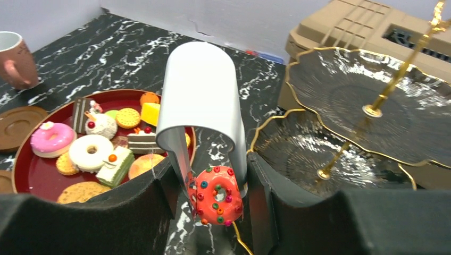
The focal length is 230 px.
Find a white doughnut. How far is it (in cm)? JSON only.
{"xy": [86, 160], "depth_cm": 37.7}
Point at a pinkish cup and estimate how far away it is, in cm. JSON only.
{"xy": [17, 66], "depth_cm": 46.8}
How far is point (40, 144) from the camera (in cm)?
39.3
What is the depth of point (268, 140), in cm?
31.9
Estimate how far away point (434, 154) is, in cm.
17.0
